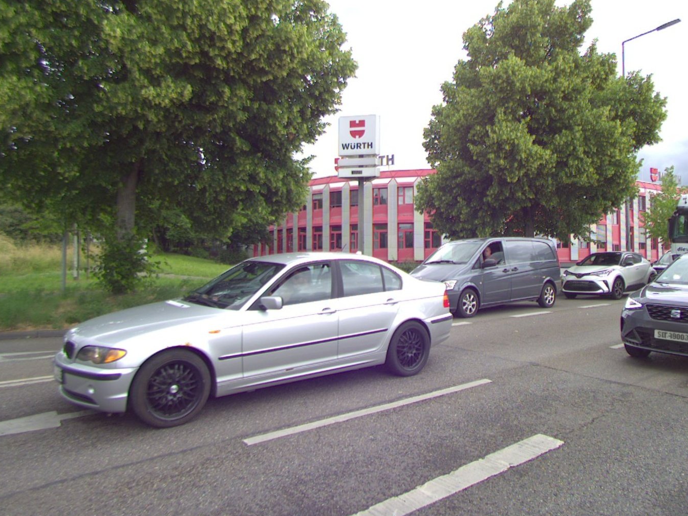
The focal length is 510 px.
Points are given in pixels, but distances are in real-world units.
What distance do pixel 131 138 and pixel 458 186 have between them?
460 inches

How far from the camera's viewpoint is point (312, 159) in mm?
13230

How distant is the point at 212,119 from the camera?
968cm

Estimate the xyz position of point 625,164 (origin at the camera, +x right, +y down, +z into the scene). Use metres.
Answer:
(9.75, -3.09, 16.80)

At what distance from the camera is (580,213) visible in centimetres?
1916

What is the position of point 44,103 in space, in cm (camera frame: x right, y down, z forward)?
(-569, -285, 1007)

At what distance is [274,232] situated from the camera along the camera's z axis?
166ft

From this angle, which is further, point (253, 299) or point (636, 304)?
point (636, 304)

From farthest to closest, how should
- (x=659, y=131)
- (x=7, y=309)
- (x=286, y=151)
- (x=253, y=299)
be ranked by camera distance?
1. (x=659, y=131)
2. (x=286, y=151)
3. (x=7, y=309)
4. (x=253, y=299)

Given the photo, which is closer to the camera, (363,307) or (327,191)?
(363,307)

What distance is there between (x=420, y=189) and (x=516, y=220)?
414cm

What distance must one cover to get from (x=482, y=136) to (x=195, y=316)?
14786mm

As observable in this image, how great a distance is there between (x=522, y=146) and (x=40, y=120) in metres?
12.5

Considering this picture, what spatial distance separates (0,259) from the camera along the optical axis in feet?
80.2

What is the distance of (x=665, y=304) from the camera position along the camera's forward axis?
6.09m

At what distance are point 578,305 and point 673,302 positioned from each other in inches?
272

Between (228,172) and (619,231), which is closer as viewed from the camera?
(228,172)

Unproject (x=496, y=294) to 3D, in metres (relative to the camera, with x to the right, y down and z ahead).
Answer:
(3.64, 0.84, 11.88)

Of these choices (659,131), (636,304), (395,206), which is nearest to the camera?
(636,304)

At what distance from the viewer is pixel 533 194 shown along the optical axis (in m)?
16.8

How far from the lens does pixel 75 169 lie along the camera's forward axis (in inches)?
440

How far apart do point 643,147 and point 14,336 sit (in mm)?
20575

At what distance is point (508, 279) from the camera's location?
12056 mm
